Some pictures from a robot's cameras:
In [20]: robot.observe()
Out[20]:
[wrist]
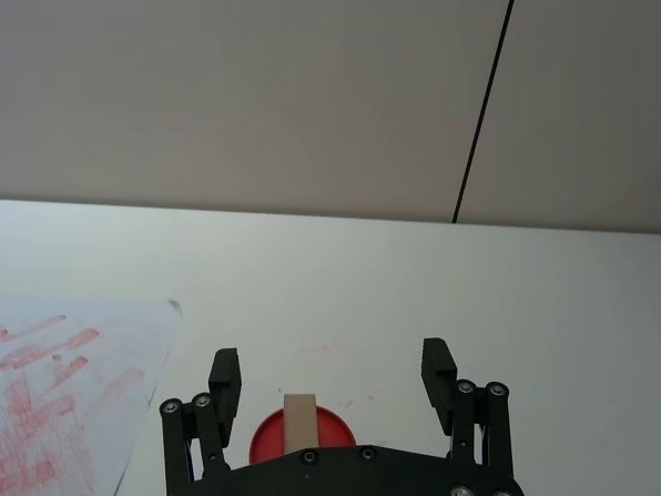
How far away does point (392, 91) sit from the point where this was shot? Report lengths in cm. roughly 39.0 cm
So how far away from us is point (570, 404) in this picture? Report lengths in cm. roughly 30.8 cm
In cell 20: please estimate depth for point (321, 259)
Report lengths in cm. roughly 41.4 cm
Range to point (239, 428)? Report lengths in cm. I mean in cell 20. roughly 27.8 cm
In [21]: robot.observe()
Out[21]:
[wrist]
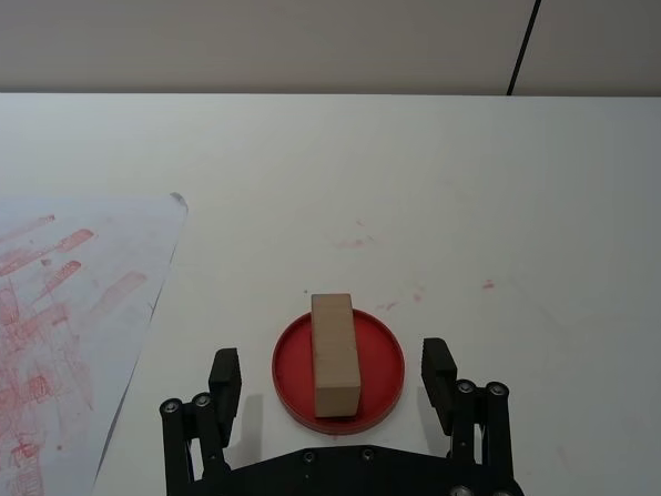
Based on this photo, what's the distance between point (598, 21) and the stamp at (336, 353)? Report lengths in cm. roughly 34.1 cm
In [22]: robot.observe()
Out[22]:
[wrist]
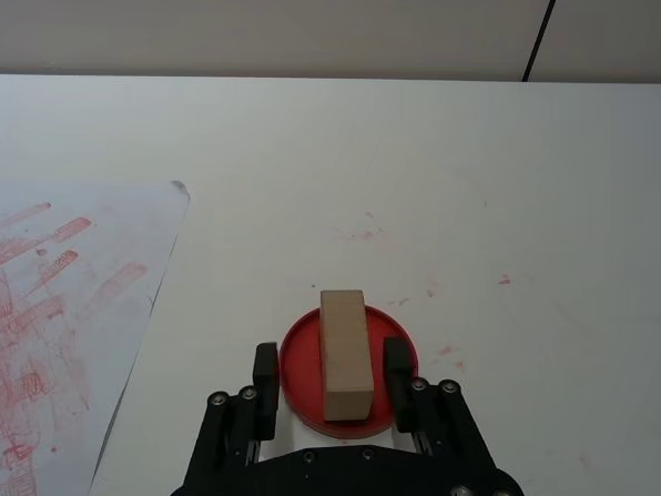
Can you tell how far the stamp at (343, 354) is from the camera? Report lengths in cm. roughly 16.6 cm
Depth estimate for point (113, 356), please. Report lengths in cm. roughly 21.3 cm
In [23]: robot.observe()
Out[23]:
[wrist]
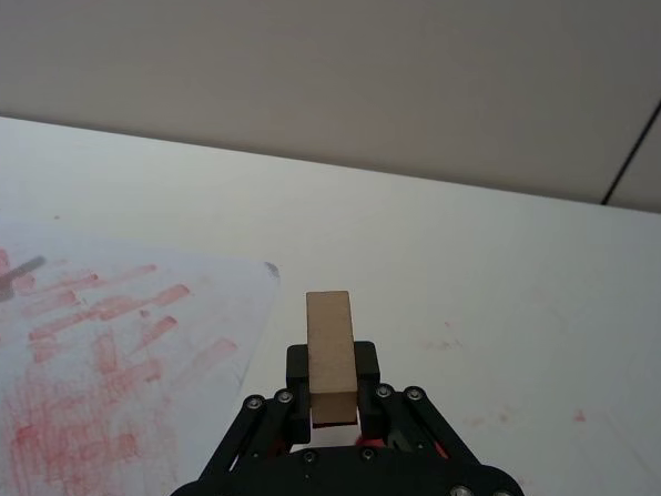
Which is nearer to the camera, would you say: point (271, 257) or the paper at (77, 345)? the paper at (77, 345)
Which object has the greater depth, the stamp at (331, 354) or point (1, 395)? point (1, 395)
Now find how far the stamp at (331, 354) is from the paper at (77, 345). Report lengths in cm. roughly 18.8 cm
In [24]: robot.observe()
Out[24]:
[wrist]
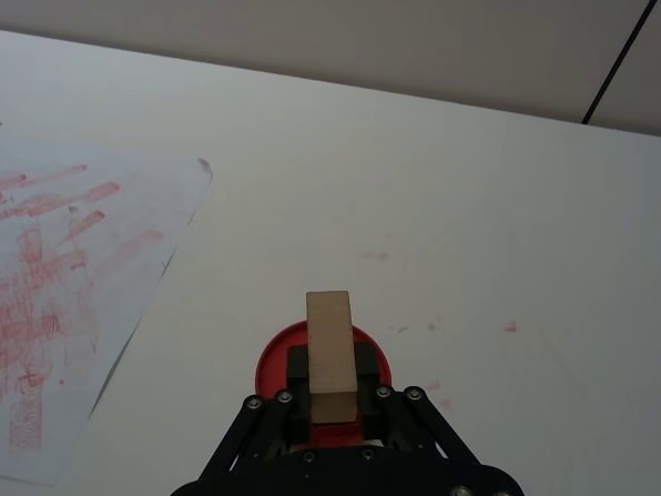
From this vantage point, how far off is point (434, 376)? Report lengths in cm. roughly 21.9 cm
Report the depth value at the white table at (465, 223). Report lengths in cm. roughly 28.6 cm
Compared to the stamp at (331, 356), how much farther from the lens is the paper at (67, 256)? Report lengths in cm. roughly 9.8 cm
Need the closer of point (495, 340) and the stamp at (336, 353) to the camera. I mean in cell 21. the stamp at (336, 353)
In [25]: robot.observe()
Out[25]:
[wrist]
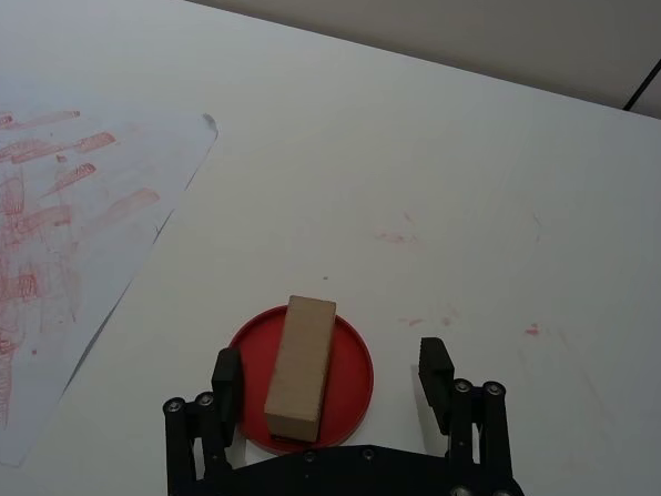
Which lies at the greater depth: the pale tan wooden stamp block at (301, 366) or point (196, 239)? point (196, 239)
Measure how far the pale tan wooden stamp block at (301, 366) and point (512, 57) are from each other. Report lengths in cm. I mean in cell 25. roughly 29.1 cm
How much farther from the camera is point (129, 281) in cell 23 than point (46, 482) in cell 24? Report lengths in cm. 11.8 cm
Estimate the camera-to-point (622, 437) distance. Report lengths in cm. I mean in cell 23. roughly 23.7 cm
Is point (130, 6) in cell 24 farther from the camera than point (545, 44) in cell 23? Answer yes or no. yes
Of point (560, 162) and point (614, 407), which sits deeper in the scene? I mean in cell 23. point (560, 162)
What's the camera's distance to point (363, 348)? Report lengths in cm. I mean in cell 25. roughly 19.4 cm
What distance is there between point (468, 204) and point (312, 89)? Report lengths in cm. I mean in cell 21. roughly 18.6 cm
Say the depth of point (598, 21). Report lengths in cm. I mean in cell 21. roughly 34.2 cm
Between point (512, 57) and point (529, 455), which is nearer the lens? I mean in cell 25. point (529, 455)
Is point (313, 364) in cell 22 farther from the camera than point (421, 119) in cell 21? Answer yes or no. no
